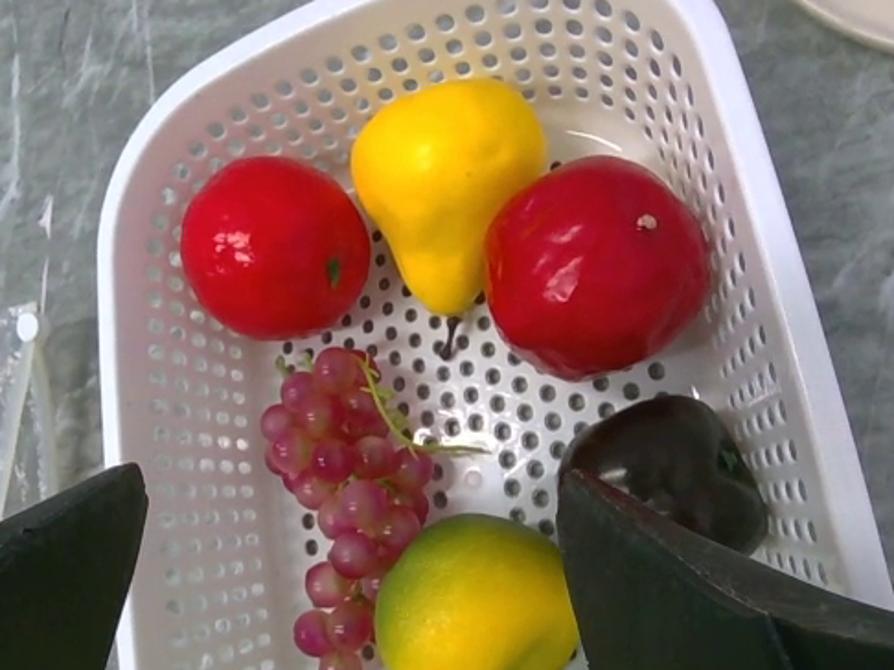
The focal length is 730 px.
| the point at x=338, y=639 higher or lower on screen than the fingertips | Lower |
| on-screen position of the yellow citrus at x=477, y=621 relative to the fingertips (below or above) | Below |
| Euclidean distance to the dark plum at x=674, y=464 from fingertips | 5.0 inches |
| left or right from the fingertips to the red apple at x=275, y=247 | Left |
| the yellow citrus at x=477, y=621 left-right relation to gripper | Right |
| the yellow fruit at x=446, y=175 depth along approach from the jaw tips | 5.9 inches |
